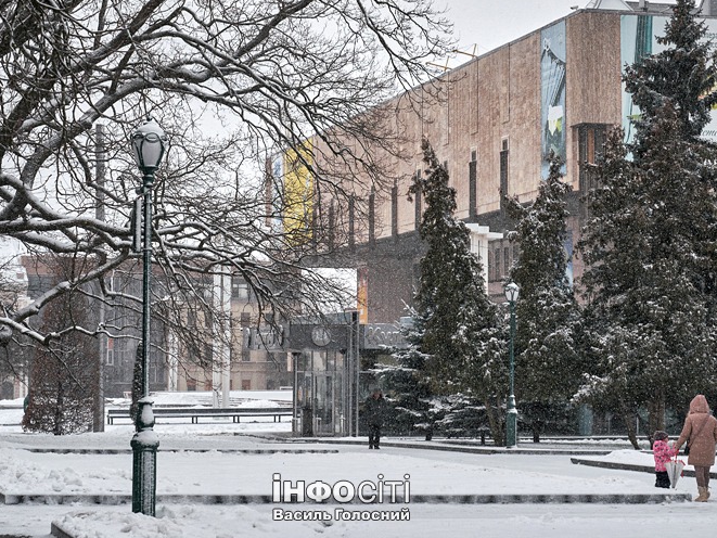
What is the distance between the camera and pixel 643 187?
39889 mm

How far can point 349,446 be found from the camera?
133 ft

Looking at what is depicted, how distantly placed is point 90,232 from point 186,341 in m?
3.36

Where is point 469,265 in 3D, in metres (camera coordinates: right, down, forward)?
(3.54, -0.12, 44.20)

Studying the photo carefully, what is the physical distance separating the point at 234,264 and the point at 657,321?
44.3 feet

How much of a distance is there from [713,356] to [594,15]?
37.4 metres

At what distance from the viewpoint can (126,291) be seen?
2115 inches

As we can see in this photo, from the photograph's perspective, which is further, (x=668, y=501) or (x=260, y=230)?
(x=260, y=230)

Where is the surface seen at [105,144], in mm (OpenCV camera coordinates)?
(-5191, -2553, 28445)

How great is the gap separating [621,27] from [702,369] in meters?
38.4

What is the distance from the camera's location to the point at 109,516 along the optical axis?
14476 millimetres

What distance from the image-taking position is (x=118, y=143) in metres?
27.8

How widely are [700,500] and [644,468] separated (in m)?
8.97

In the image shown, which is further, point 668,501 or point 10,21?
point 668,501

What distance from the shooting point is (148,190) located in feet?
50.5

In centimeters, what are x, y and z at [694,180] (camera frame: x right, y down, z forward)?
(987, -259, 4032)

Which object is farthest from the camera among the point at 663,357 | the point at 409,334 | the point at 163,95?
the point at 409,334

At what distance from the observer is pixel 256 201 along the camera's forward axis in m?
32.0

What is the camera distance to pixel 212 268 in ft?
109

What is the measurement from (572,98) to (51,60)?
61764mm

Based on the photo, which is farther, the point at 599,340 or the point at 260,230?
the point at 599,340

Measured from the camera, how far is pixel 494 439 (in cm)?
4545

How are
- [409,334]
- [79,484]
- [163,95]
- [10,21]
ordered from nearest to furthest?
[10,21], [79,484], [163,95], [409,334]
